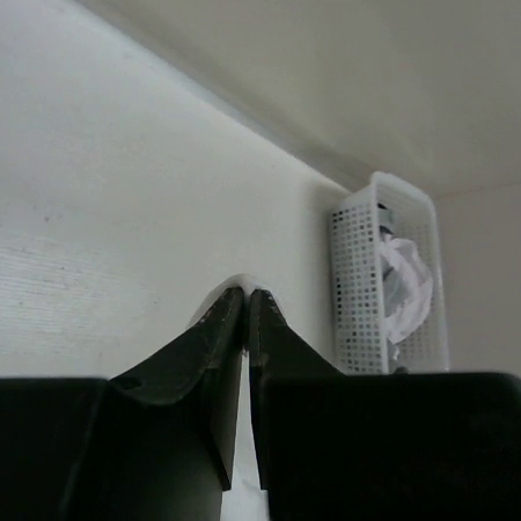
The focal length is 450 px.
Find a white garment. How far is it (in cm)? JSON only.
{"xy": [398, 251], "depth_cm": 80.8}
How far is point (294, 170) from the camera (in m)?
0.703
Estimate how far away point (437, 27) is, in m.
0.455
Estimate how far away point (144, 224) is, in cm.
47.1
